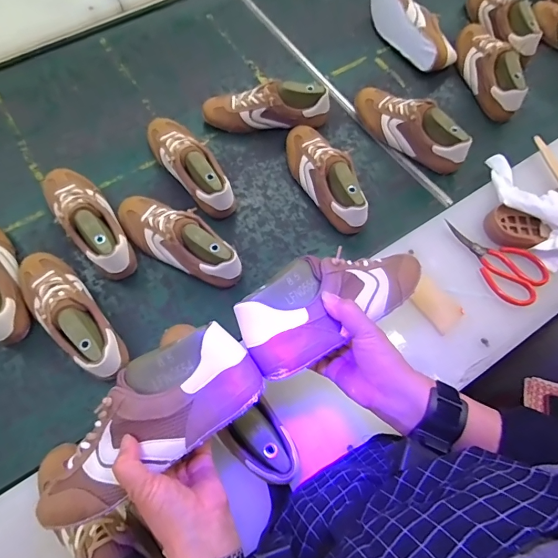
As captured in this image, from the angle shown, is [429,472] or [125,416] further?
[125,416]

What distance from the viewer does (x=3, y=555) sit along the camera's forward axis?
0.510 m

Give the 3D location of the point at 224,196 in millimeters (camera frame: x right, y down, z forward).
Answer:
(-100, -151, 721)

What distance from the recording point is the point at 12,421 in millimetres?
600

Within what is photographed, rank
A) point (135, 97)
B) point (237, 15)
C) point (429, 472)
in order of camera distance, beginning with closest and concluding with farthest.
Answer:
point (429, 472) < point (135, 97) < point (237, 15)

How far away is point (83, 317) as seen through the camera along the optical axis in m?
0.591

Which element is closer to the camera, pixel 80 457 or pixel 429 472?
pixel 429 472

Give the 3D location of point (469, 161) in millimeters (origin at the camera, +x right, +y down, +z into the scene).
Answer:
(398, -245, 819)

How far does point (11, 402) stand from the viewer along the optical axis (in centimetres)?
61.7

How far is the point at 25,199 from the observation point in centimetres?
77.6

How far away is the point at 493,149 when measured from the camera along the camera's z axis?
0.851 m

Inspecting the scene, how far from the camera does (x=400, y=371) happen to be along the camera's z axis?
14.41 inches

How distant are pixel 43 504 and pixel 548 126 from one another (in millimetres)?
1088

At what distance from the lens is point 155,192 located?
79.9cm

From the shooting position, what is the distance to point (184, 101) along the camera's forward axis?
0.861m

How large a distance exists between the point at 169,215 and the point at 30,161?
14.85 inches

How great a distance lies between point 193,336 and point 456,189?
64.0 cm

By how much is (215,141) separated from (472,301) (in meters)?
0.599

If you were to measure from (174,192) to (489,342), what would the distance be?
0.634 m

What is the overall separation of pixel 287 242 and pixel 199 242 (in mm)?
177

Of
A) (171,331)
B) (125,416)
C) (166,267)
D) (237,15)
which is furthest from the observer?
(237,15)

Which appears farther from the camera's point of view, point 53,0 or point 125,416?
point 53,0

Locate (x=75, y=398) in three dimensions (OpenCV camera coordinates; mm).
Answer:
(-318, 187, 615)
